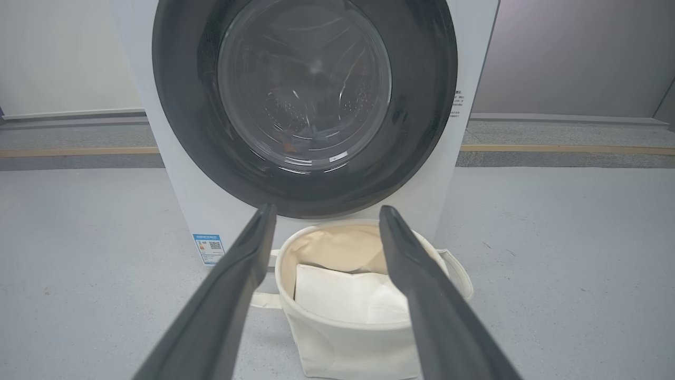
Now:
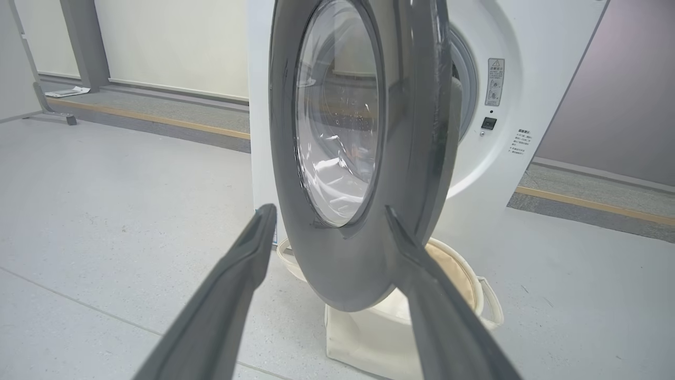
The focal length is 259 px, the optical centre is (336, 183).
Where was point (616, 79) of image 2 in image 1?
[532, 24]
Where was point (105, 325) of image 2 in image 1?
out of view
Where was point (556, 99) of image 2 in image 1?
[481, 51]
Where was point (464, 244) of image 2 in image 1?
[421, 219]
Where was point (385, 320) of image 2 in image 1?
[353, 330]
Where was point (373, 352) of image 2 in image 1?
[350, 360]
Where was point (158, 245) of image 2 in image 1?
[91, 301]
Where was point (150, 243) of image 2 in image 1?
[80, 301]
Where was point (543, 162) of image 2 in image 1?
[480, 116]
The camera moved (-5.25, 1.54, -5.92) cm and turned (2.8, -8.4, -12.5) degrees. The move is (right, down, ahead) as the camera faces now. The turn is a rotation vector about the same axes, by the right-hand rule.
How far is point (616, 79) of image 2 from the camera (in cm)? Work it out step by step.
In image 1: (532, 24)
Lens distortion: too large to triangulate
Depth by eye ≈ 104.7 cm
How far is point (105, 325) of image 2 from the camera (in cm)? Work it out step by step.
In image 1: out of view, so can't triangulate
Depth by eye ≈ 55.9 cm
